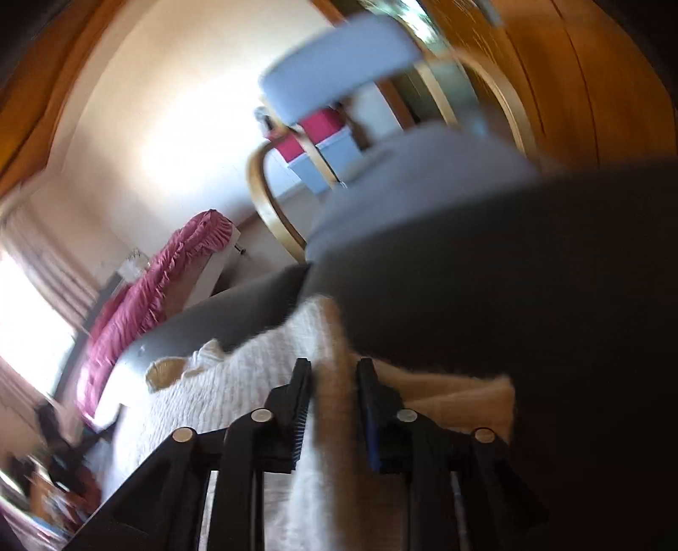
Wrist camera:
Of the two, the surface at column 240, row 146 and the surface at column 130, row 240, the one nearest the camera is the surface at column 240, row 146.
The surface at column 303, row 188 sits 2.35 m from the camera.
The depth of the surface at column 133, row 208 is 2.44 m.
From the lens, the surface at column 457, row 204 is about 0.20 m away.
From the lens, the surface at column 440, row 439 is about 0.07 m away.
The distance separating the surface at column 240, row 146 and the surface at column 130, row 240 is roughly 2.20 m.
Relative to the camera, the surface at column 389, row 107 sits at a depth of 1.73 m.
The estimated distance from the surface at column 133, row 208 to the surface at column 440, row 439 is 3.68 m.
